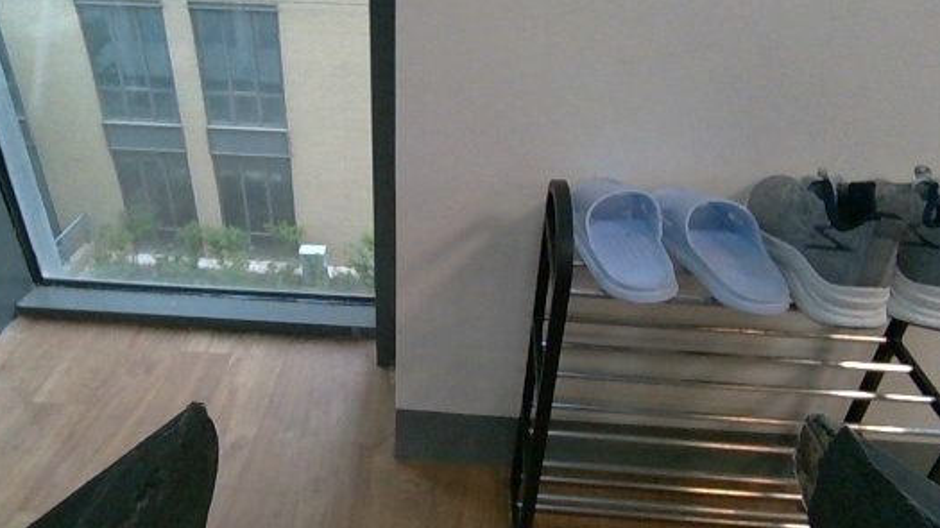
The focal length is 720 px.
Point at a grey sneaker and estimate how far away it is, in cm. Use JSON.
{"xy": [824, 242], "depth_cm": 73.2}
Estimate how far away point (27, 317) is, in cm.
155.5
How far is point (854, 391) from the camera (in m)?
1.03
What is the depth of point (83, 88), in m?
1.43
